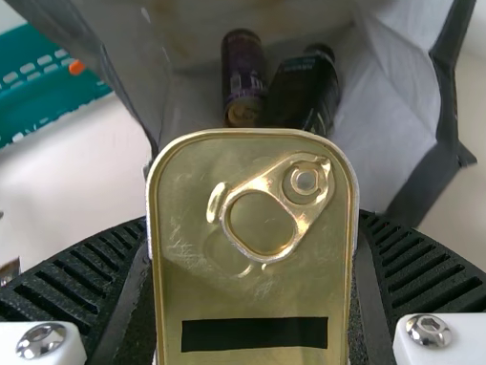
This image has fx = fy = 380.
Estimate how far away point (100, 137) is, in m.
0.504
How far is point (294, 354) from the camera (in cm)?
10.1
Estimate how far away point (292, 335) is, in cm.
10.0
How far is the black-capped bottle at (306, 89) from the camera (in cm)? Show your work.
True size ≈ 7.2 cm
Edge pixels: (273, 80), (339, 99)
Size in the image = √((339 − 273)² + (99 − 80)²) = 69 px
Distance = focal length × true size / size in the image = 380 × 7.2 / 69 = 39.7 cm
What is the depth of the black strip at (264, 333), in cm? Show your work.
True size ≈ 3.9 cm
Edge pixels: (182, 336), (327, 332)
Size in the image = √((327 − 182)² + (336 − 332)²) = 145 px
Distance = focal length × true size / size in the image = 380 × 3.9 / 145 = 10.2 cm
